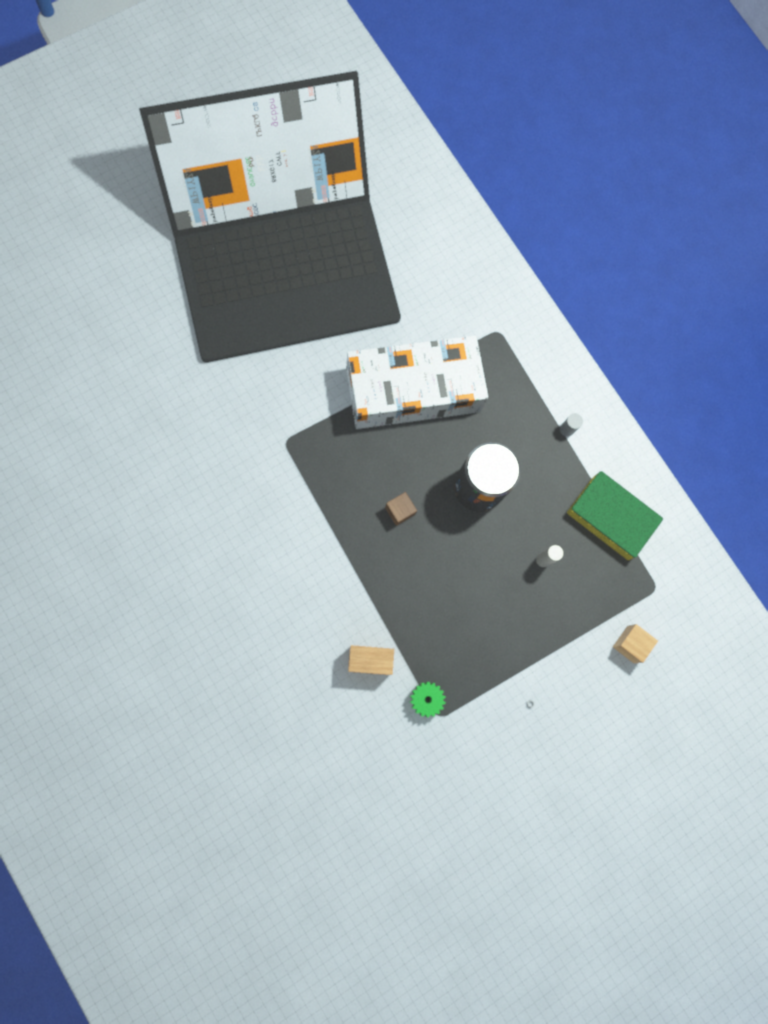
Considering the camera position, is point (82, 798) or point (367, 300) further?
point (367, 300)

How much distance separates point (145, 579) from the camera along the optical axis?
3.927 ft

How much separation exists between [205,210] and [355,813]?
87.8cm

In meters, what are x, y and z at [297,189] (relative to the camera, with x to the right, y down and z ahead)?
(-0.128, -0.476, 1.282)

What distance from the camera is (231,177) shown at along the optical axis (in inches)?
49.05

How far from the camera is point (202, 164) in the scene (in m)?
1.223

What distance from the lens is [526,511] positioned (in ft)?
4.110

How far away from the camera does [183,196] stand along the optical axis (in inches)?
49.13

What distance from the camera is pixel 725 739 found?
121.0 centimetres

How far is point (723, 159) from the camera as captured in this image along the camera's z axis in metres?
2.321

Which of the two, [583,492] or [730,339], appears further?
[730,339]

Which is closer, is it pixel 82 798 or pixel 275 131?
pixel 82 798

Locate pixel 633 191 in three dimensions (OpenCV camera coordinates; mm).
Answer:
(655, -842, 2283)

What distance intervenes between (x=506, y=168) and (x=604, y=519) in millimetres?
1382

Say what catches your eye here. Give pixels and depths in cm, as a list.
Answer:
- sponge (615, 515): 123.0 cm
- block (371, 660): 115.3 cm

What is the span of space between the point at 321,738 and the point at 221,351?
0.565 m

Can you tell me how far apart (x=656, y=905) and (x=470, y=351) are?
0.792 meters

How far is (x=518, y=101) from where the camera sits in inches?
91.01
